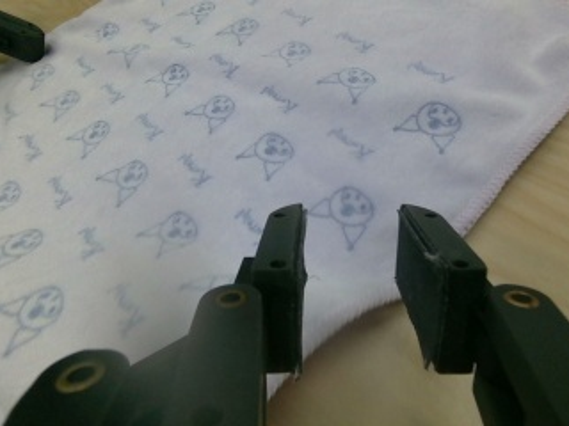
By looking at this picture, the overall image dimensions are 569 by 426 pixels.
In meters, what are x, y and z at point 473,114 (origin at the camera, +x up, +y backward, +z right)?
(0.045, -0.169, 0.086)

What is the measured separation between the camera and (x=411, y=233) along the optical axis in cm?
8.8

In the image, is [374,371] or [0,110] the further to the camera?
[0,110]

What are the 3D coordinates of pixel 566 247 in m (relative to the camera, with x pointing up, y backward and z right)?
(-0.013, -0.133, 0.104)

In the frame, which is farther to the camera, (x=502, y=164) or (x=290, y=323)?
(x=502, y=164)

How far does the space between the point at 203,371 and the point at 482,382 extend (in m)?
0.05

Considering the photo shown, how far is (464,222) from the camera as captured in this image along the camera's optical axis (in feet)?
0.46

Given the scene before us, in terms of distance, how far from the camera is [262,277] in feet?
0.24

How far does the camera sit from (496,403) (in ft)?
0.21

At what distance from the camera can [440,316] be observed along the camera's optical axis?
7.3 centimetres

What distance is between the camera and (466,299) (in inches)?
2.77

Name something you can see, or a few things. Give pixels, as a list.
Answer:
- towel [208, 107]

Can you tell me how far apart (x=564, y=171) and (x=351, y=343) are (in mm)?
112

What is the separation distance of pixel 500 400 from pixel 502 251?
0.301 feet

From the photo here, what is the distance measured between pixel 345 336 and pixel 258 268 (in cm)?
6.8

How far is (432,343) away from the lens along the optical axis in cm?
7.6

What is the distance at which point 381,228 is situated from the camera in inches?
5.95

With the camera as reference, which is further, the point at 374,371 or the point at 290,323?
the point at 374,371
